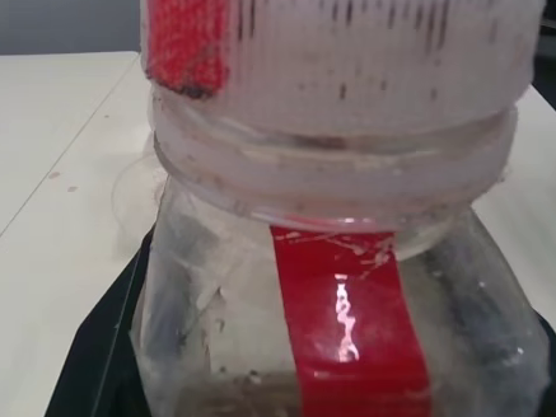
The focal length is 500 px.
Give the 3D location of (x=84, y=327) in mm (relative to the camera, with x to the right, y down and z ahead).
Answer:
(-27, 17, 70)

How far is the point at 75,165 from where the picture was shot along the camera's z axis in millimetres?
376

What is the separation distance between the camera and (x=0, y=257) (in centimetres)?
29.6

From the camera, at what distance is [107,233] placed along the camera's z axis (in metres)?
0.308

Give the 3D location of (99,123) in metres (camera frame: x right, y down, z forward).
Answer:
(-0.158, -0.075, 0.434)

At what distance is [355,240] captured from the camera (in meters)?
0.062

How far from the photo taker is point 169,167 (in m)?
0.067

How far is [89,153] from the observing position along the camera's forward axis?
15.41 inches

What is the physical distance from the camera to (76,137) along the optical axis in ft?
1.358

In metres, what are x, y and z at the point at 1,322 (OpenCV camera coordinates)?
(-0.143, 0.059, 0.256)

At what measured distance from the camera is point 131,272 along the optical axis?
0.254ft

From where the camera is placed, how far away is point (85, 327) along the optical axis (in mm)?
70
